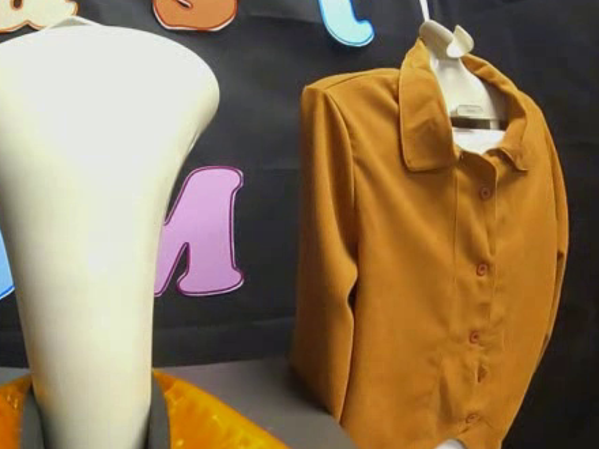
Camera-wise, the brown button-up shirt @ 429,275 or the orange textured mat @ 218,438, which is closer? -> The orange textured mat is nearer the lens.
Depth comparison between pixel 456,45 and pixel 316,44: which is farther? -> Farther: pixel 316,44
Quick sanity check: pixel 302,304 more than 840 mm out from the camera? Yes or no? -> No.
Range to pixel 466,174? Report lengths in mm. -> Around 499 mm.
In this photo, does pixel 105,351 lie less than 180 mm from the point the shot was taken from? Yes or no? -> Yes.
What is the distance between the camera and pixel 293,410? Report lengths in mm. -> About 476 mm.
